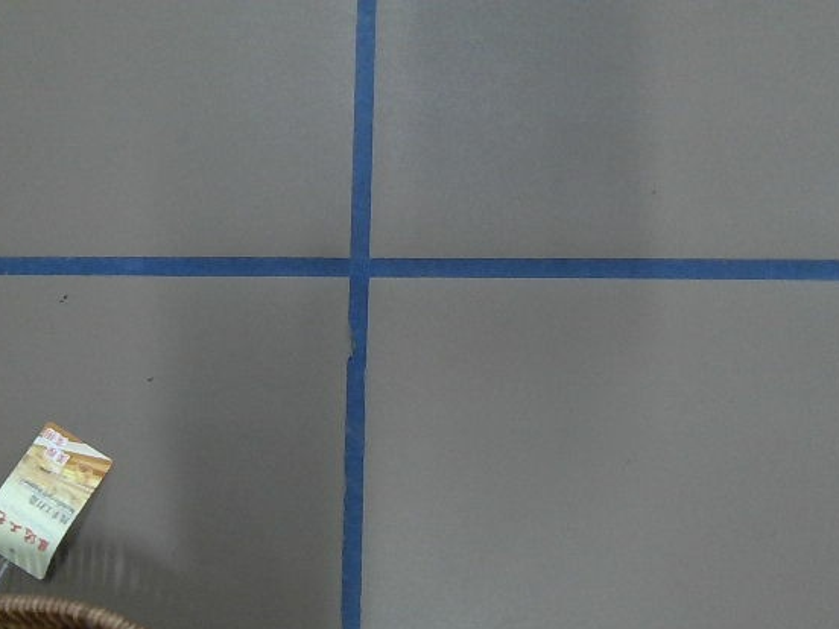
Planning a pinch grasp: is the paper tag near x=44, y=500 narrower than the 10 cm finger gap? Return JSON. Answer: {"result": true}
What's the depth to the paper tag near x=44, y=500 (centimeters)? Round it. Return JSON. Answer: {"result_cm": 36}
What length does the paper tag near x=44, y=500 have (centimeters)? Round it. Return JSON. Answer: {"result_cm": 7}
